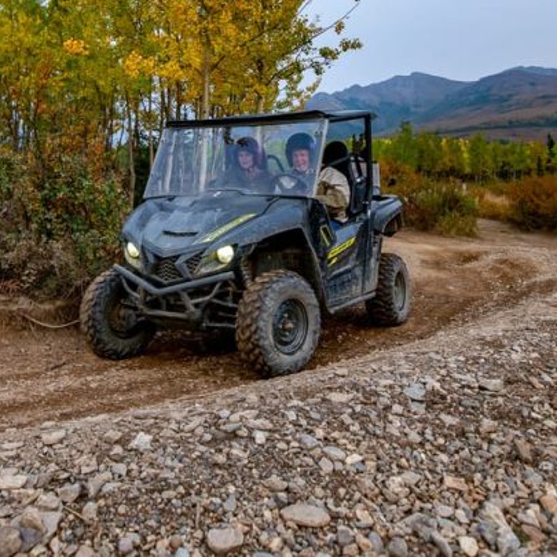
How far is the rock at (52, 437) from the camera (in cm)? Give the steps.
Edges: (41, 441), (65, 434)
Physical size ≈ 12.5 cm
Size in the image = √((65 − 41)² + (441 − 434)²) = 25 px
Focal length ≈ 640 px
Distance from the camera = focal length × physical size ÷ size in the image = 640 × 12.5 ÷ 25 = 320.0 cm
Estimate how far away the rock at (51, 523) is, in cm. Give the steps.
Edges: (48, 511), (48, 539)
Physical size ≈ 11.1 cm
Size in the image = 539 − 511 = 28 px
Distance from the camera = focal length × physical size ÷ size in the image = 640 × 11.1 ÷ 28 = 253.7 cm
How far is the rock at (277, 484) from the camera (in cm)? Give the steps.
Edges: (264, 483), (288, 483)
Physical size ≈ 10.4 cm
Size in the image = 288 − 264 = 24 px
Distance from the camera = focal length × physical size ÷ size in the image = 640 × 10.4 ÷ 24 = 277.3 cm
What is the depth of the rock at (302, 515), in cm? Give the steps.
Edges: (280, 511), (330, 519)
Physical size ≈ 20.7 cm
Size in the image = √((330 − 280)² + (519 − 511)²) = 51 px
Distance from the camera = focal length × physical size ÷ size in the image = 640 × 20.7 ÷ 51 = 259.8 cm
